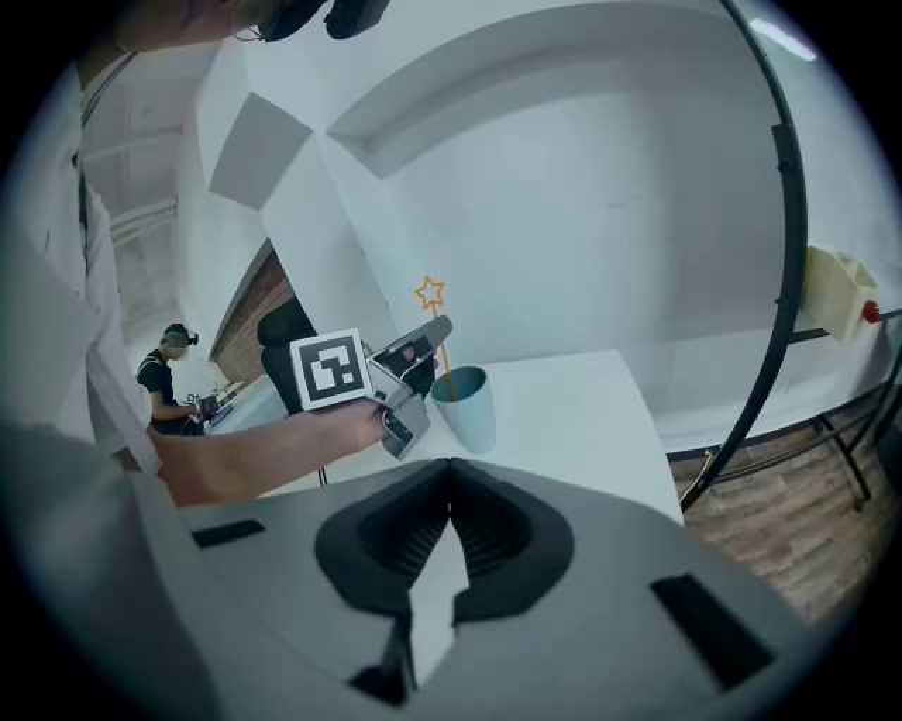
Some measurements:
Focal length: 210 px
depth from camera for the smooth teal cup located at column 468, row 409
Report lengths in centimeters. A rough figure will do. The camera is 26 cm from the smooth teal cup located at column 468, row 409.
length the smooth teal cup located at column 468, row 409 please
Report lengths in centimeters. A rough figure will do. Around 14 cm, longest side.
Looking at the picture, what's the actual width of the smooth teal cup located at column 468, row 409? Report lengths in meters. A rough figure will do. The smooth teal cup located at column 468, row 409: about 0.07 m.
